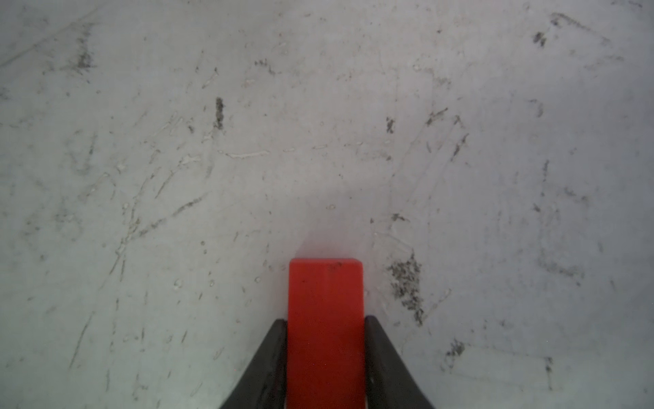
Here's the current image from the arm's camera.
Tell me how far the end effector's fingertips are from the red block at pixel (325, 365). Close to 12 millimetres.
